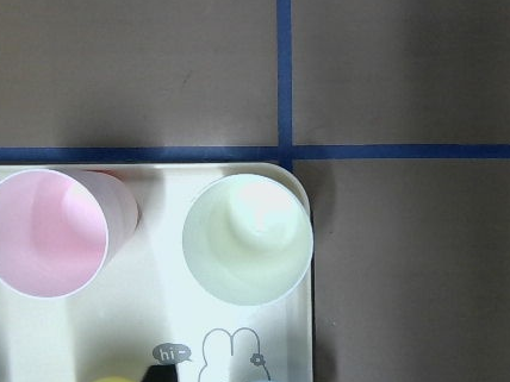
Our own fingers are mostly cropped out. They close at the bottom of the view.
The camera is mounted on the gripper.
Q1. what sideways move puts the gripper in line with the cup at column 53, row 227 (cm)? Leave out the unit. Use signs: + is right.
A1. -18.6

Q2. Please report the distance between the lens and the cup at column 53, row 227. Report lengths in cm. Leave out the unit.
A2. 37.0

